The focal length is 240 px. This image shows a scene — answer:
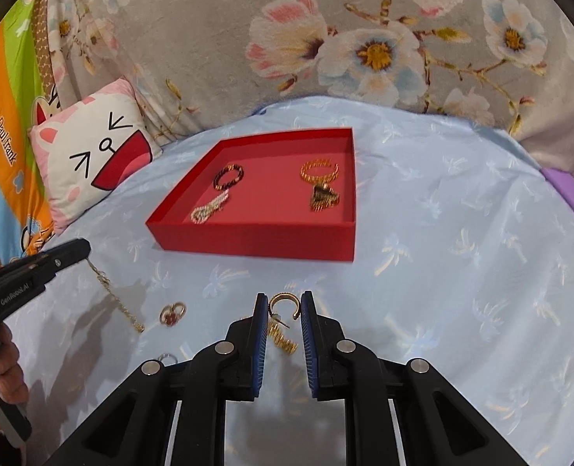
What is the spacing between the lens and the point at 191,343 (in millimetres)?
188

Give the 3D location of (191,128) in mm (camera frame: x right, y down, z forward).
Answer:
(-260, -288, 585)

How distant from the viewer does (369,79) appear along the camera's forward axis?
39.2 centimetres

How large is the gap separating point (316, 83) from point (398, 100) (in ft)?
0.578

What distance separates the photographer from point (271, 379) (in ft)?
0.517

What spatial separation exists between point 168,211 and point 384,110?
42.0cm

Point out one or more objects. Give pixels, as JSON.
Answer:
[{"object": "gold earring", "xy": [282, 305]}, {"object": "loose red-stone ring", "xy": [173, 314]}]

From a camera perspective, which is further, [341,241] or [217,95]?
[217,95]

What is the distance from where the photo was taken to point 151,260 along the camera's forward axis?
0.924 feet

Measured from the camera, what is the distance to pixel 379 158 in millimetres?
356

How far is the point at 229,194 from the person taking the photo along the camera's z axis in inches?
14.18

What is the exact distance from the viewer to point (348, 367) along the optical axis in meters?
0.068

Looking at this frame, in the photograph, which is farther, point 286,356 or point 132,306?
point 132,306

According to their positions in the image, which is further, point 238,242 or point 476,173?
point 476,173

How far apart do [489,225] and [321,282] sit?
0.222 meters

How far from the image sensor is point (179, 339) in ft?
0.630

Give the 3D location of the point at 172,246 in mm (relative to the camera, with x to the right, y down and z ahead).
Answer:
(-142, 16, 278)

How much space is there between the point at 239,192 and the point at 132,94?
22.23 inches
